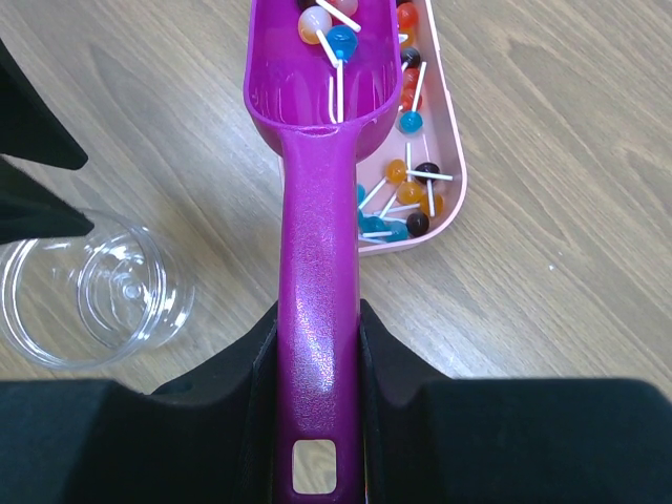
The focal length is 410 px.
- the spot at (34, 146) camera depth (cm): 19.8
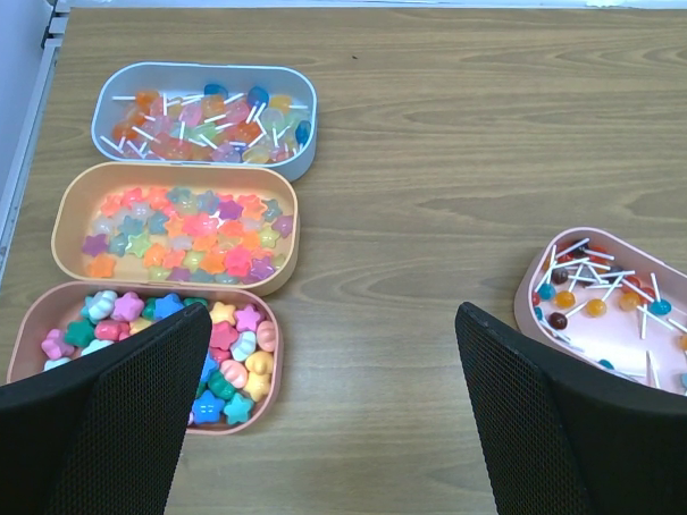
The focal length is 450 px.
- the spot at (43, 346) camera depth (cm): 33.7
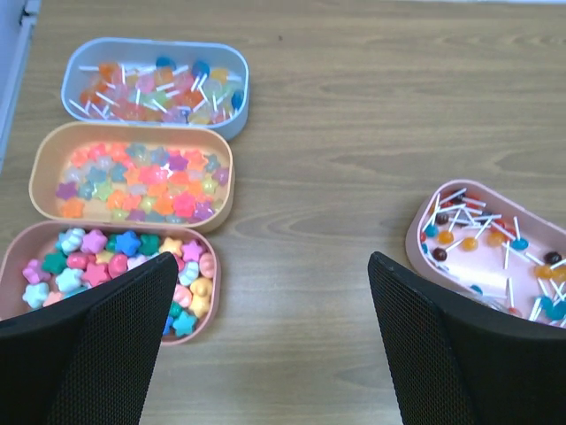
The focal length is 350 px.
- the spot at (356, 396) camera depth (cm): 32.1
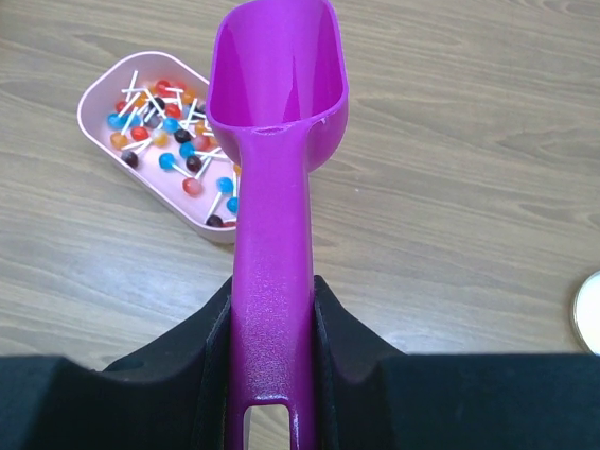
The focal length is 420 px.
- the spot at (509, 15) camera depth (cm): 43.6
